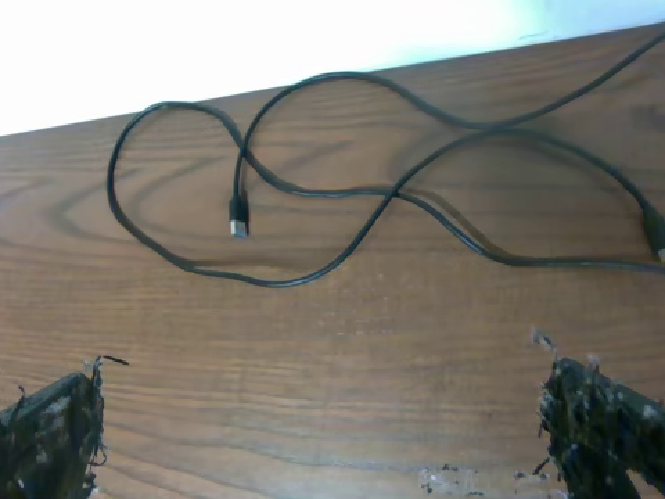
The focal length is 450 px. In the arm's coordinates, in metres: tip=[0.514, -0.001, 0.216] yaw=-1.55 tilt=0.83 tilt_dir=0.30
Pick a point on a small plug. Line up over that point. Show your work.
Small plug: at (661, 241)
Spot straight below the gripper: (409, 416)
Offset right in the picture ≈ 0.159 m
Offset up in the picture ≈ 0.099 m
Picture right, in the arm's axes = (cos(yaw), sin(yaw)) = (cos(-1.55), sin(-1.55)) = (0.021, -1.000)
Picture up, in the arm's axes = (-sin(yaw), cos(yaw)) = (1.000, 0.021)
Move = offset right × picture right + offset up × picture up = 0.159 × (0.021, -1.000) + 0.099 × (1.000, 0.021) = (0.102, -0.157) m
New position = tip + move = (0.514, -0.001) + (0.102, -0.157) = (0.616, -0.158) m
Distance to move = √(0.102² + (-0.157)²) = 0.187 m
Lined up before moving (within 0.02 m)? 0.187 ≥ 0.02, so no
